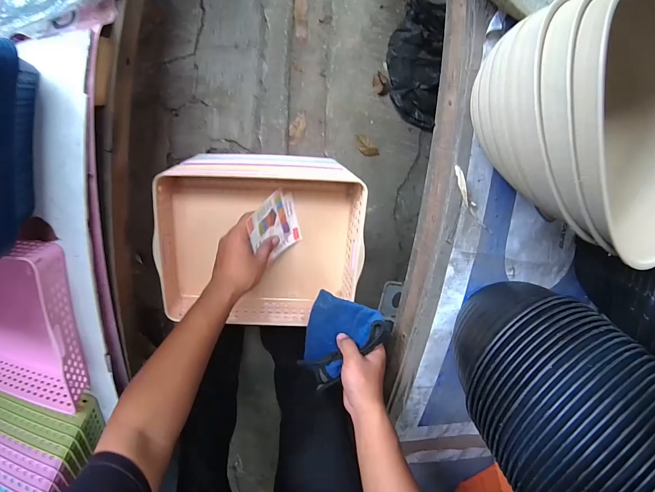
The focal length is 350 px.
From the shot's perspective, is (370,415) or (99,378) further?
(99,378)

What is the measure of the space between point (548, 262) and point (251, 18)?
2.676 ft

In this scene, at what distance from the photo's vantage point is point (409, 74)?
759 mm

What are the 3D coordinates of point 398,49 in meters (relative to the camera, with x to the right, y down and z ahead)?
(0.177, -0.473, 0.731)

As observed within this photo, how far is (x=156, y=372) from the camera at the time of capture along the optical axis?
1.086 feet

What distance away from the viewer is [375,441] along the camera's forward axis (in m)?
0.39

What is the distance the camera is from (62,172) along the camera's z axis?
34.5 centimetres

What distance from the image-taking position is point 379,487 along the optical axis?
36.2 cm

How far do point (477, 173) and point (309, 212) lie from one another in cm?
31.4

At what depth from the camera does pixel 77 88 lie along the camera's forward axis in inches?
12.26

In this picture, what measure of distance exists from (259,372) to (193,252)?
60.3cm

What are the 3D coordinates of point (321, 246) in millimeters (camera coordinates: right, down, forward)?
(-10, 1, 654)

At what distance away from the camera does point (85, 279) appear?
396 mm

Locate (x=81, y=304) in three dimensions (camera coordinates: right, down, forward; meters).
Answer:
(-0.357, 0.084, 0.407)

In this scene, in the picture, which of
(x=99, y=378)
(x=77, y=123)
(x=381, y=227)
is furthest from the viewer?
(x=381, y=227)

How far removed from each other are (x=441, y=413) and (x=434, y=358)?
14.0 cm

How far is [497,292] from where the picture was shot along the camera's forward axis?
16.90 inches

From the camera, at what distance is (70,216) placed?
14.39 inches

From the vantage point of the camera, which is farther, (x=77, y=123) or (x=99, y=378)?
(x=99, y=378)

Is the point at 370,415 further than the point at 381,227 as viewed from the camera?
No

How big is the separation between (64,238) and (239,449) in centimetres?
113.2

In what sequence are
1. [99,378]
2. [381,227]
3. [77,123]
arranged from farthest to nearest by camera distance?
[381,227], [99,378], [77,123]

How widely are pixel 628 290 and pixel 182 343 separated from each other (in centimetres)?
55.3
